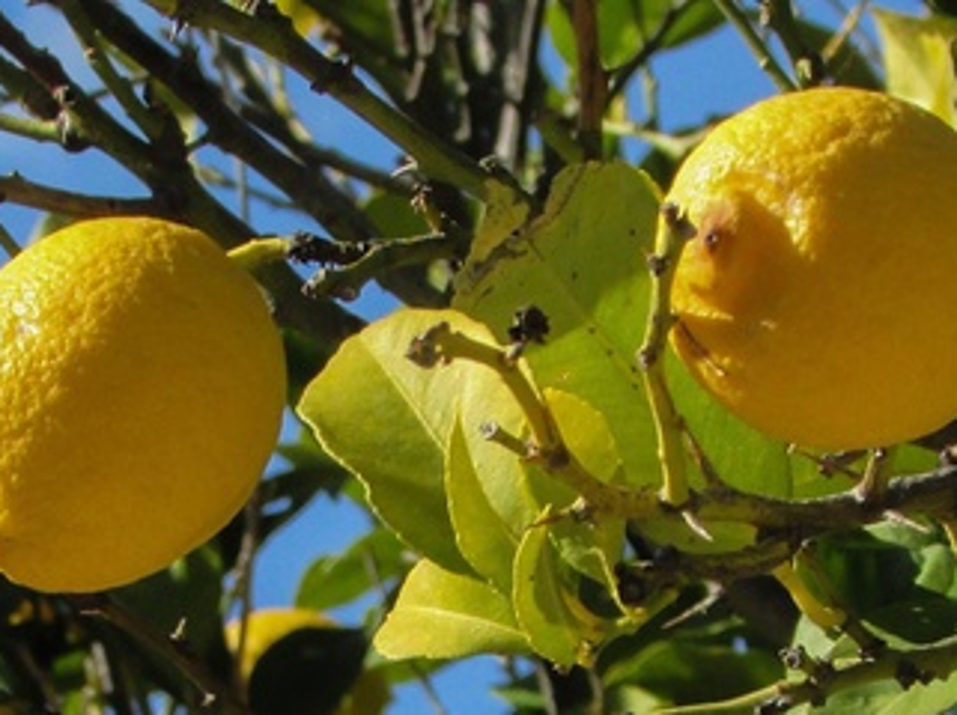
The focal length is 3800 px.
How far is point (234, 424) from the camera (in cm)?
78.3
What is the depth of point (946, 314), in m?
0.72
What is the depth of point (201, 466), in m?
0.78
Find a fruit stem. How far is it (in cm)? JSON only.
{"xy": [663, 361], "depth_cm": 75.0}
